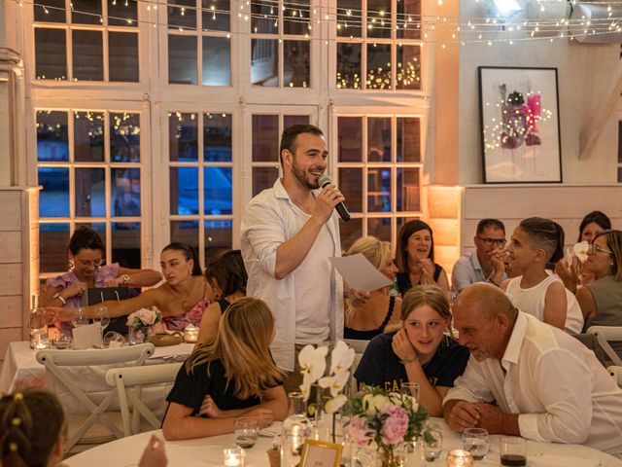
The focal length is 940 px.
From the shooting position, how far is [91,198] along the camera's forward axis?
7.00 meters

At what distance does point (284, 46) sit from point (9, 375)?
346 centimetres

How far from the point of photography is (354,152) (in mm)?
7527

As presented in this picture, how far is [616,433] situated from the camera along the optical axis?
319cm

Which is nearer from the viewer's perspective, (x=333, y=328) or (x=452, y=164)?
(x=333, y=328)

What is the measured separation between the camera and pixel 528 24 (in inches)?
285

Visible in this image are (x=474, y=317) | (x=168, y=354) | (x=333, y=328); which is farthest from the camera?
(x=168, y=354)

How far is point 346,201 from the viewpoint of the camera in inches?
295

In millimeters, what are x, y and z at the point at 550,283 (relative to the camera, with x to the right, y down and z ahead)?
(1087, 227, 4258)

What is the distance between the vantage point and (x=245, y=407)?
131 inches

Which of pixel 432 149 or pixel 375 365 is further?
pixel 432 149

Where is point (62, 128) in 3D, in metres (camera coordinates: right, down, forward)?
(-1.83, -0.77, 6.91)

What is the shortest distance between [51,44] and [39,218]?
128 cm

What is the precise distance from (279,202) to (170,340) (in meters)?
1.63

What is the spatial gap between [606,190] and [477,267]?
1.59m

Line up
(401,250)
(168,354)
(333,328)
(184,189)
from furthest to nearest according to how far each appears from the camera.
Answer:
1. (184,189)
2. (401,250)
3. (168,354)
4. (333,328)

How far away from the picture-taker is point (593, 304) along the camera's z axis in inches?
202

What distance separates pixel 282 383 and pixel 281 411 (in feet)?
0.38

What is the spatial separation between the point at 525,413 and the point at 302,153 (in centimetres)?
139

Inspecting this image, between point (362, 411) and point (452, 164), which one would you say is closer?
point (362, 411)

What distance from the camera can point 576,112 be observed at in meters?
7.43

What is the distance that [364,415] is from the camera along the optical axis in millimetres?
2441

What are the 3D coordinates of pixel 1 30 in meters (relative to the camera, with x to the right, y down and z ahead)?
(-2.07, -1.35, 6.27)
